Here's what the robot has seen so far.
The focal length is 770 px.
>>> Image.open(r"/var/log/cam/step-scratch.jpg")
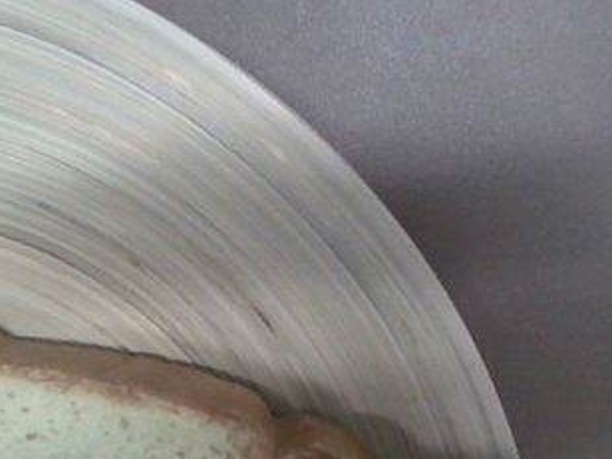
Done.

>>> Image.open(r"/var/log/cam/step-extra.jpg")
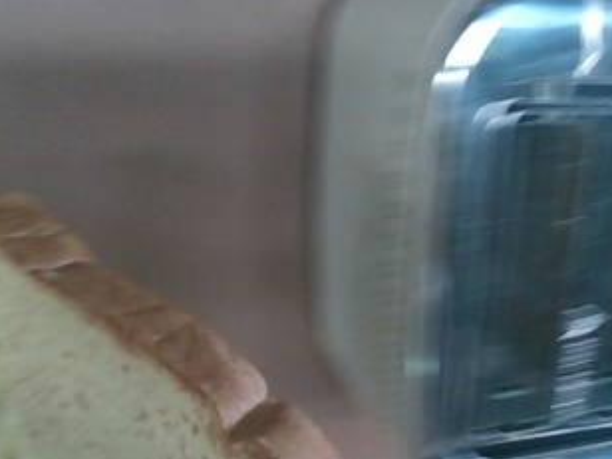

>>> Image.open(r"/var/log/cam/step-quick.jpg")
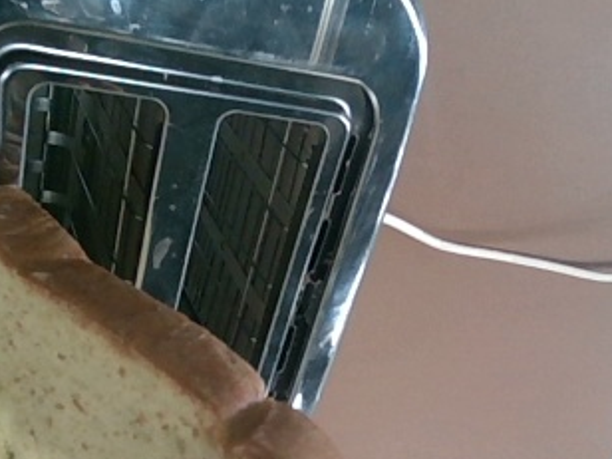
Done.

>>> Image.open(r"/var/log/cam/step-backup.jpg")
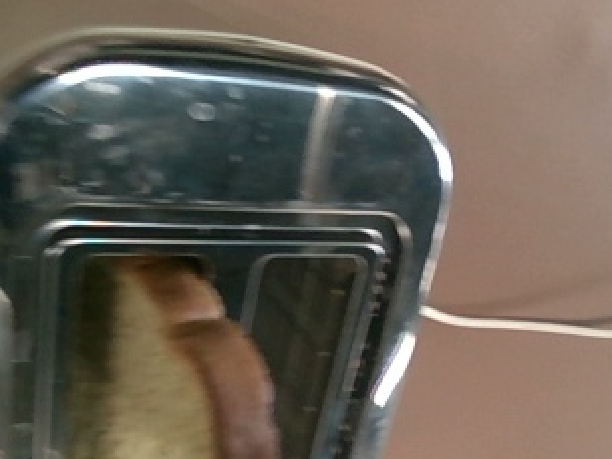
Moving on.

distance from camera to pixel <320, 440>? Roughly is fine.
0.28 meters.
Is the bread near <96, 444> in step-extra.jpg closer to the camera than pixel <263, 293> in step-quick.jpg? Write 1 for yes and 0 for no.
1
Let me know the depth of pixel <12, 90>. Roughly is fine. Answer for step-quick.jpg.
0.21 meters.
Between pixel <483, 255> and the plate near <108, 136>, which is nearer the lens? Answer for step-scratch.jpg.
The plate near <108, 136>.
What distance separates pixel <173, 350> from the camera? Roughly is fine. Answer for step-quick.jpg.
0.17 meters.
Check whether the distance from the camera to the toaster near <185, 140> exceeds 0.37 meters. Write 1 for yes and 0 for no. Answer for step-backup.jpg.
0
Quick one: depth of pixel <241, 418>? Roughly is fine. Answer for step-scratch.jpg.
0.16 meters.
